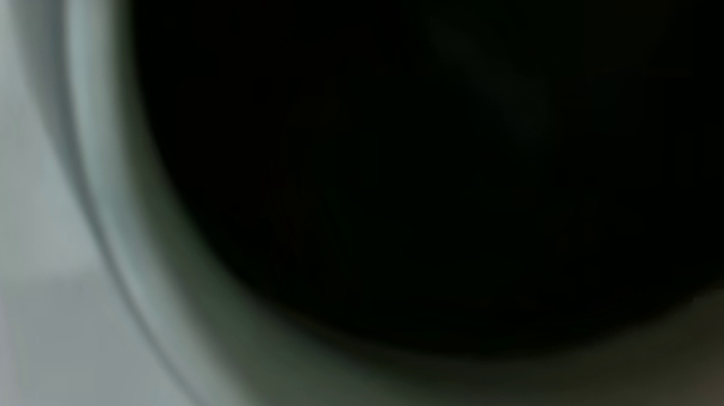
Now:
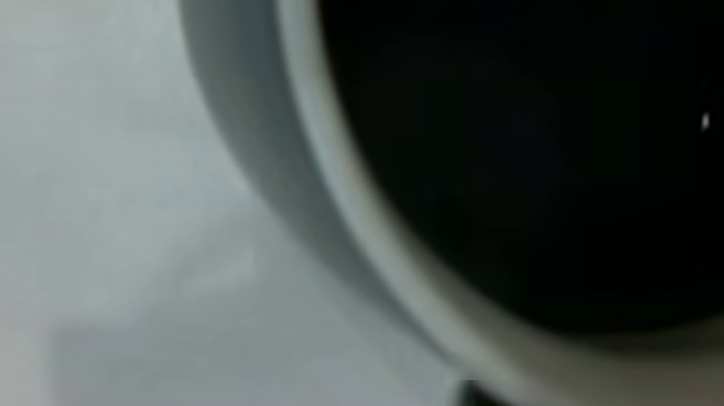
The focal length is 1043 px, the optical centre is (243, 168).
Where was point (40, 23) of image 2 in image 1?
out of view
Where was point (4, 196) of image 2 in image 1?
out of view
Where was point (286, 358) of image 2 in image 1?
out of view
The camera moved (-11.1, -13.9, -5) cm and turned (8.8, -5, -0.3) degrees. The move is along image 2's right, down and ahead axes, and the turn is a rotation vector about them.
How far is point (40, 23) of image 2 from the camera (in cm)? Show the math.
Same point in image 1: out of view, so can't triangulate
Depth ≈ 17.2 cm
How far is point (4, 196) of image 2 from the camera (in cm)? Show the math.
Same point in image 1: out of view, so can't triangulate
Depth ≈ 17.7 cm
